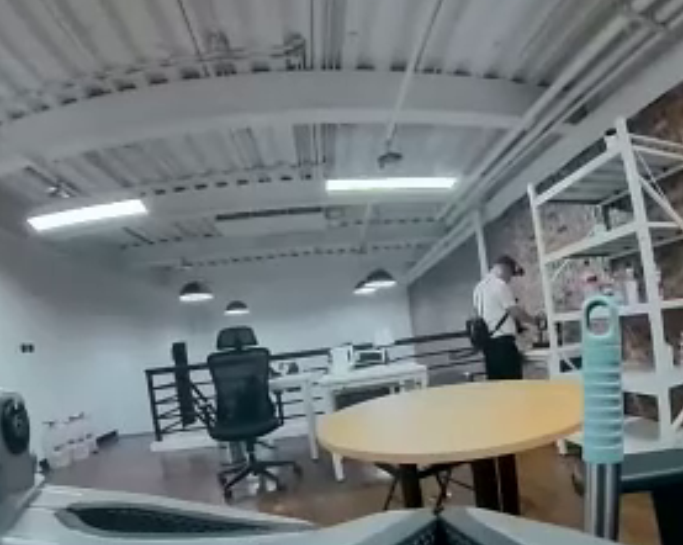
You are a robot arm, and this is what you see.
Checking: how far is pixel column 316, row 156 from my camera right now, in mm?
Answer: 4209mm
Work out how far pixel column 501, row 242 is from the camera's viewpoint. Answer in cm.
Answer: 439.7cm
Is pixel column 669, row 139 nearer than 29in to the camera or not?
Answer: No
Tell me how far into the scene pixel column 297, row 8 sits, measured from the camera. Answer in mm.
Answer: 2236mm
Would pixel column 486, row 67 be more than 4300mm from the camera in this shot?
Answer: No
